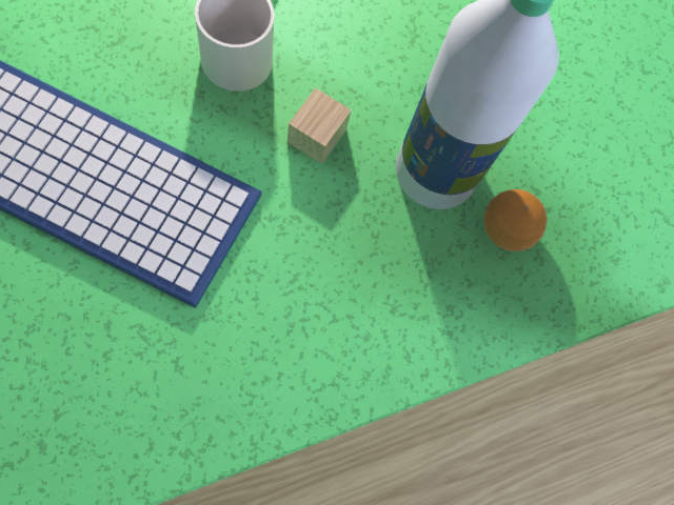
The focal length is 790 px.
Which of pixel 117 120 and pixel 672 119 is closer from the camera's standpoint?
pixel 117 120

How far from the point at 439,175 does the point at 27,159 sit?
387 mm

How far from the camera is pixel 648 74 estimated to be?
87.4cm

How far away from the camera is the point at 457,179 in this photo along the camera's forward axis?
2.377 feet

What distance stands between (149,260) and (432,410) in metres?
0.81

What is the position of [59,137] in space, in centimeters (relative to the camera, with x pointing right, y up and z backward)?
(-26.5, 11.0, -76.7)

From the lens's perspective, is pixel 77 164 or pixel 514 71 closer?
pixel 514 71

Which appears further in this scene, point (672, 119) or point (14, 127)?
point (672, 119)

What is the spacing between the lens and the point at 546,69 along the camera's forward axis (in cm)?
57.4

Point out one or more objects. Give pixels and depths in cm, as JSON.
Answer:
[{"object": "block", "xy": [318, 125], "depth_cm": 76.8}, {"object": "keyboard", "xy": [90, 180], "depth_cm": 75.6}]

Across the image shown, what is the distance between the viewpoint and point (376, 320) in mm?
758

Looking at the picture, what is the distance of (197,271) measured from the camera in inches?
29.09

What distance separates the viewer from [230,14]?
2.649ft

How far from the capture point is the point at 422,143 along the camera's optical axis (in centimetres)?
70.1

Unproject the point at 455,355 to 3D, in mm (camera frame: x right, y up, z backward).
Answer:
(115, -99, -755)

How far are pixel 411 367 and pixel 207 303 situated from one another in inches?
7.95

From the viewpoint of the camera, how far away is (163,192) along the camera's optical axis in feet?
2.50

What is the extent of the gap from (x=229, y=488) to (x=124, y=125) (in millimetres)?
769
